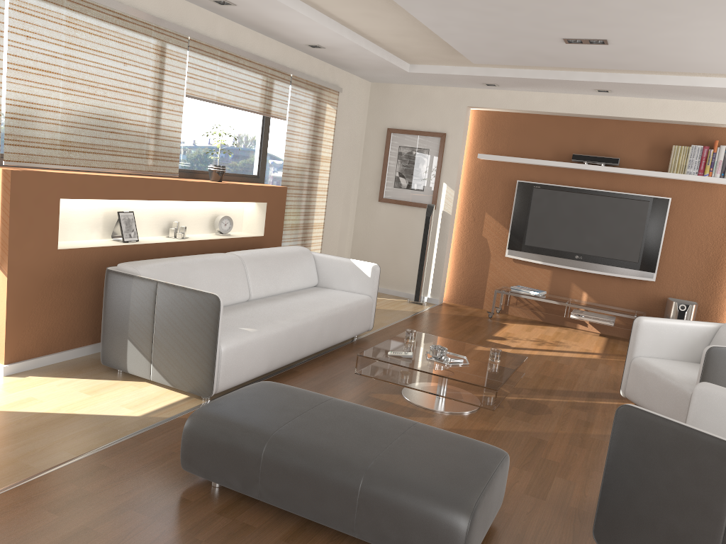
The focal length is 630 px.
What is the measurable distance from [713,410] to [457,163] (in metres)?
4.77

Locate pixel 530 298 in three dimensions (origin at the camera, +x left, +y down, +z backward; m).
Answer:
(-1.82, 0.29, -6.82)

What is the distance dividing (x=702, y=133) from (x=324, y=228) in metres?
4.07

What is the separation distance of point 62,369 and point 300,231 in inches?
126

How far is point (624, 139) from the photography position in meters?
6.68

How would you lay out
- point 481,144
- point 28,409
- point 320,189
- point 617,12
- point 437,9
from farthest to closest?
point 481,144 > point 320,189 > point 437,9 > point 617,12 > point 28,409

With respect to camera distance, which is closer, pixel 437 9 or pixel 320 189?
pixel 437 9

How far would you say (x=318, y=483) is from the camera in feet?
7.89

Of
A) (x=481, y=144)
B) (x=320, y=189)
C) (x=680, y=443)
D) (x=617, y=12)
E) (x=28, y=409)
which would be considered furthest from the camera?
(x=481, y=144)

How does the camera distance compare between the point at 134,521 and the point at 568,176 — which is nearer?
the point at 134,521

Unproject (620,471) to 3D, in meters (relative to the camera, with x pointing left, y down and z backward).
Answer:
(-1.01, 0.79, -2.48)

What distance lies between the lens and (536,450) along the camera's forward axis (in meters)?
3.56

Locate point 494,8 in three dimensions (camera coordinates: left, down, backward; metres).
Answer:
(-0.81, -1.62, -3.86)

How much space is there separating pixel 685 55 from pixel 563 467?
3031 millimetres

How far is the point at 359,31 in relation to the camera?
17.4ft

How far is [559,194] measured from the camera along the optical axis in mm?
6928

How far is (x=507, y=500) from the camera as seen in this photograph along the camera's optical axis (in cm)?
294

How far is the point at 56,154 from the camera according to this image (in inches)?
152

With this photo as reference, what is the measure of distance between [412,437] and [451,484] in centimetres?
38

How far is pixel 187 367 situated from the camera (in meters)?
3.62

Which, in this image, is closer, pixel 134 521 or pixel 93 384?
pixel 134 521

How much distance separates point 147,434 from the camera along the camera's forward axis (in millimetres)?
3161

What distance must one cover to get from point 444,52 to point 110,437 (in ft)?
14.2
